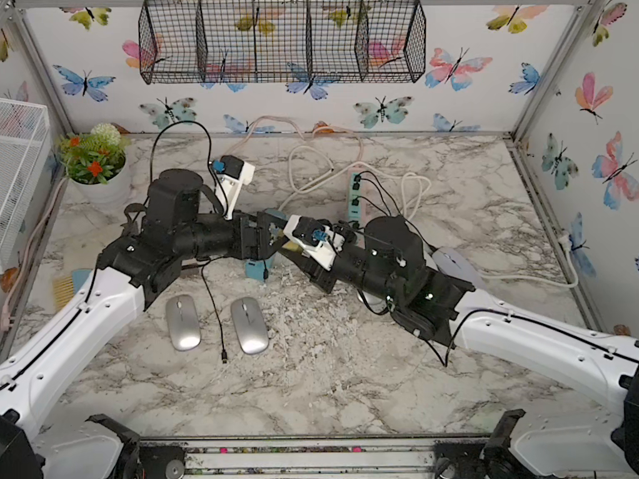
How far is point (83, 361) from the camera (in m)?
0.484
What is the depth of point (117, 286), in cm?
52.8
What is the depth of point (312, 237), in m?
0.622
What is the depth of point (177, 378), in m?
0.853
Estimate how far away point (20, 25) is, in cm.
99.3
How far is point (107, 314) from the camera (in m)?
0.504
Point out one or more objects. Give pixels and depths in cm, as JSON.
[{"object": "grey mouse near blue strip", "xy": [251, 327], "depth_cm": 88.9}, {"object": "pink power strip", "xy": [354, 178], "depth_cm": 104.2}, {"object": "silver mouse", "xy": [182, 312], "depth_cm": 90.9}, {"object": "black usb cable", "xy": [225, 357], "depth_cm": 87.2}, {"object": "potted plant white pot", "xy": [87, 194], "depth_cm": 102.5}, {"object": "white power cord", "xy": [291, 151], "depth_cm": 120.2}]
